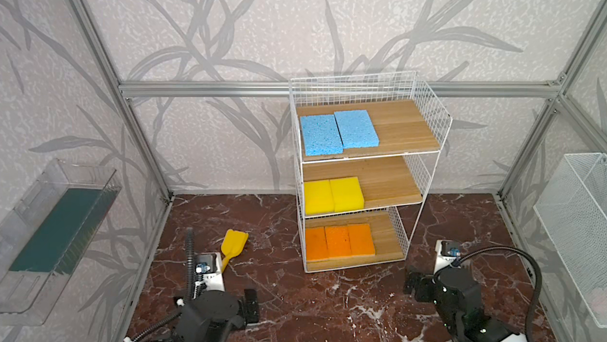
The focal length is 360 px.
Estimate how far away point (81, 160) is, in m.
0.85
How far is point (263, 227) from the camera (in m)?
1.15
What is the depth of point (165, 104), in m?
1.02
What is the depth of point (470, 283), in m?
0.62
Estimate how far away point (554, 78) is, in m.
0.96
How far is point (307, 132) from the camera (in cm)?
75.0
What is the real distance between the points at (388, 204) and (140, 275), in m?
0.78
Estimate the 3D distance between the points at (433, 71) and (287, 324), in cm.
78.3
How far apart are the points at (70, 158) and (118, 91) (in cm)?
24.4
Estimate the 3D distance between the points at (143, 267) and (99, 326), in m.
0.23
